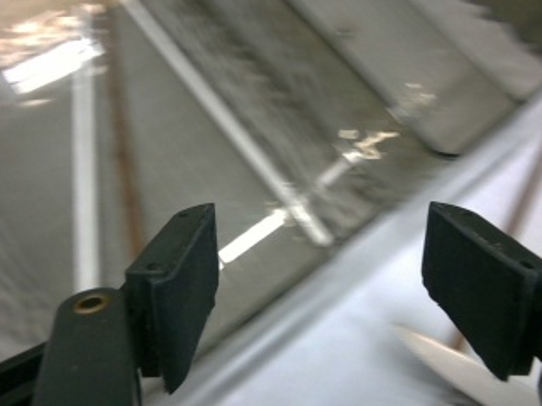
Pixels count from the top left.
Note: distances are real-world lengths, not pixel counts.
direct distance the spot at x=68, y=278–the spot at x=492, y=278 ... 20.4 cm.
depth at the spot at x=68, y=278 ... 20.3 cm.
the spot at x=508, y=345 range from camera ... 6.8 cm.
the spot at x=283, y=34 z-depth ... 27.2 cm.
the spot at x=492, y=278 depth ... 7.1 cm.
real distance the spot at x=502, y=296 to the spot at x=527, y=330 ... 0.7 cm.
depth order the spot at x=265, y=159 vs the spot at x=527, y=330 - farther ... The spot at x=265, y=159.
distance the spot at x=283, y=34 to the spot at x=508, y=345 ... 25.8 cm.
